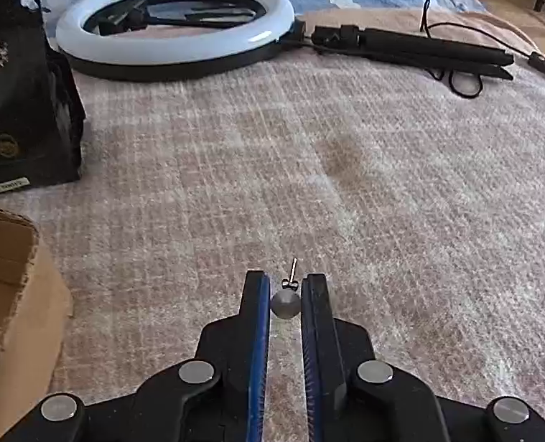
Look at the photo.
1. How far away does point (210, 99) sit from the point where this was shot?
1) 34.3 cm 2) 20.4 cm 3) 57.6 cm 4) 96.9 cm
1
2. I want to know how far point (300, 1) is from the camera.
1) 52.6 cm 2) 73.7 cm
1
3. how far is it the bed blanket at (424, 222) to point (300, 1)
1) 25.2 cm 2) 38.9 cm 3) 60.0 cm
2
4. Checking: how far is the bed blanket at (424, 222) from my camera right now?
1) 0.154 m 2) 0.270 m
2
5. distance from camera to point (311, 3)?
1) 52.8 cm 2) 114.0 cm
1
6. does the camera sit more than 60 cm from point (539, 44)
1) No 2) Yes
2
